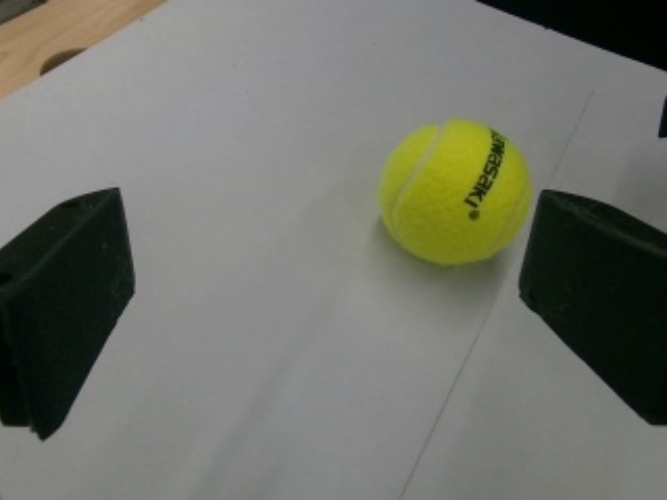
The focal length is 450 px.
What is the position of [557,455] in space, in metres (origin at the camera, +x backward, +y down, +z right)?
(-0.191, 0.084, 0.091)

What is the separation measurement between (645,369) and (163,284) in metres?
0.184

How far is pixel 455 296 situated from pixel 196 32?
10.06 inches

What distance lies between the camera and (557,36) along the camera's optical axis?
37.4 cm

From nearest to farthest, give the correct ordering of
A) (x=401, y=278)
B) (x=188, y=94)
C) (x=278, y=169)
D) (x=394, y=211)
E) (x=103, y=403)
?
(x=103, y=403) → (x=394, y=211) → (x=401, y=278) → (x=278, y=169) → (x=188, y=94)

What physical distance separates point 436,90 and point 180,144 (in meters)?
0.176

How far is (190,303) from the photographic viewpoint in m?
0.202

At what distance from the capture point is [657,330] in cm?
6.8

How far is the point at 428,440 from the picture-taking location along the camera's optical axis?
0.610 ft

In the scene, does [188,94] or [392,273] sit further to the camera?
[188,94]

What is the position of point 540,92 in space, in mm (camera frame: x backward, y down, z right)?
(-329, -111, 145)

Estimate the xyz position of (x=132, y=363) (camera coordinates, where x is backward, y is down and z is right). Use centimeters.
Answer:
(-18.3, 4.8, -8.4)

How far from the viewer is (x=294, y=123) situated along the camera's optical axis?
0.909 ft

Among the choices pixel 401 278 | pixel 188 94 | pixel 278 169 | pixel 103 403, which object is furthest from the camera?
pixel 188 94

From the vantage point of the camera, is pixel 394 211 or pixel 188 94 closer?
pixel 394 211

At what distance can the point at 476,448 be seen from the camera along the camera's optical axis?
187 millimetres

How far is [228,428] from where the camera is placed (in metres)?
0.176

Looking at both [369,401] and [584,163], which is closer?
[369,401]

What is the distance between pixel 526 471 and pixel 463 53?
285mm

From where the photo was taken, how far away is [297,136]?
271mm

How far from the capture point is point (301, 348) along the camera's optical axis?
19.9cm

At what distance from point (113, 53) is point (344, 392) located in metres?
0.266

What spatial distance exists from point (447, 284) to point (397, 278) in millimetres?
25
